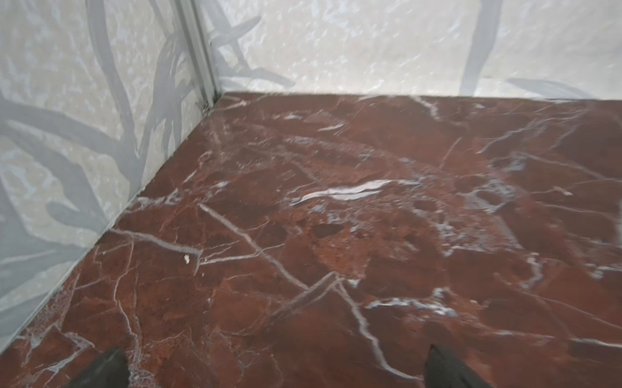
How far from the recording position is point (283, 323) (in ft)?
0.687

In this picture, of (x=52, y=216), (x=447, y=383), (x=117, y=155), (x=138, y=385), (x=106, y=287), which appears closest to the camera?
(x=447, y=383)

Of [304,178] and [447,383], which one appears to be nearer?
[447,383]

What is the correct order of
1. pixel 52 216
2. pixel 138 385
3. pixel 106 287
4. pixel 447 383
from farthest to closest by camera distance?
pixel 52 216 > pixel 106 287 > pixel 138 385 > pixel 447 383

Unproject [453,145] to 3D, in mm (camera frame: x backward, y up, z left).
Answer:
(-339, 48, -147)

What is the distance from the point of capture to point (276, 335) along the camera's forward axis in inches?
8.01

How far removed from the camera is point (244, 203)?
0.293 metres

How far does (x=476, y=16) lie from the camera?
0.388 m

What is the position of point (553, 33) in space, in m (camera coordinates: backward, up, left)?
(-0.386, 0.175, -0.278)

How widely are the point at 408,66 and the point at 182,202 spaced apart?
13.65 inches

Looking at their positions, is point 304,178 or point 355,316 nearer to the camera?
point 355,316

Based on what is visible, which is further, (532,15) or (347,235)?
(532,15)

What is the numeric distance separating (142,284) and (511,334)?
0.855ft

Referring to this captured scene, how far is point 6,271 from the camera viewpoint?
0.244 m

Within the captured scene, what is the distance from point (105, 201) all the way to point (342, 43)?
0.370 metres

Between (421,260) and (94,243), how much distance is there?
0.942ft

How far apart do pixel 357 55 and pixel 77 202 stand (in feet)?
1.308

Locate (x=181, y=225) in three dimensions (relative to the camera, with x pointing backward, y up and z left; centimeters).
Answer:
(-27.6, -2.8, 12.4)

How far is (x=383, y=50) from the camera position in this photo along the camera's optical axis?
431 millimetres

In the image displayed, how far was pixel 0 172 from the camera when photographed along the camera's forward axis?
0.234 metres

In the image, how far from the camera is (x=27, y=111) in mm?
250

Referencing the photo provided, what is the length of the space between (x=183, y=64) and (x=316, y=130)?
249 mm

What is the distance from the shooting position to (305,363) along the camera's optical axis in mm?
191
